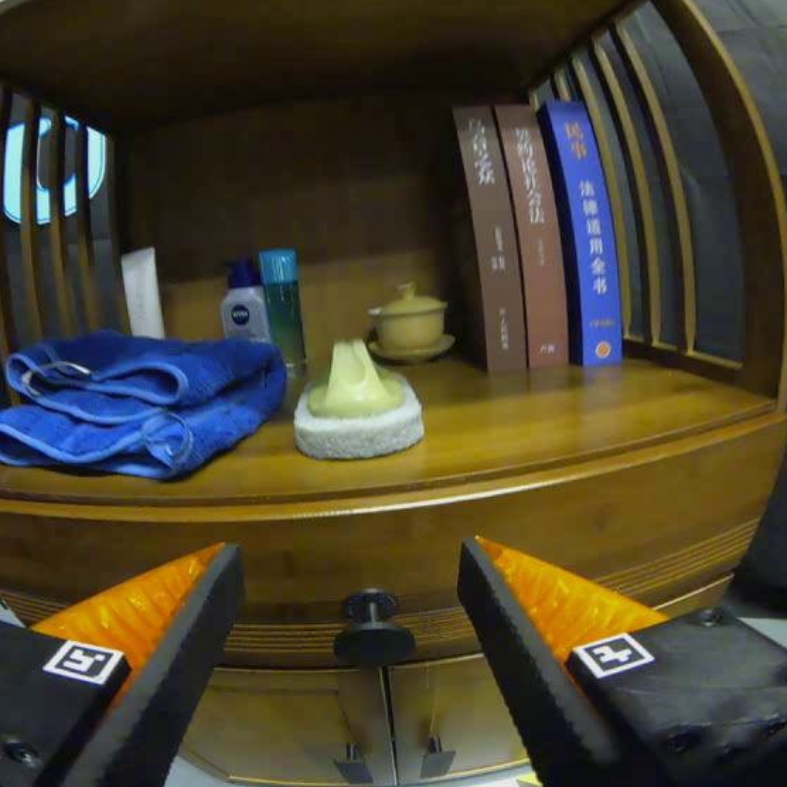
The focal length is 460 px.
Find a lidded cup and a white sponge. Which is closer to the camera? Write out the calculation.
Lidded cup: at (409, 322), depth ~ 43.7 cm
White sponge: at (360, 431), depth ~ 23.8 cm
Depths: 23.8 < 43.7
Answer: white sponge
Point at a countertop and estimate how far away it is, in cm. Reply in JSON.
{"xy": [565, 431], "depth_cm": 23.7}
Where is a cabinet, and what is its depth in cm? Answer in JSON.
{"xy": [353, 544], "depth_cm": 19.4}
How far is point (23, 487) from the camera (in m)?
0.208
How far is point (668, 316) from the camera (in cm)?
32.0
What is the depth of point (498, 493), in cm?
19.2
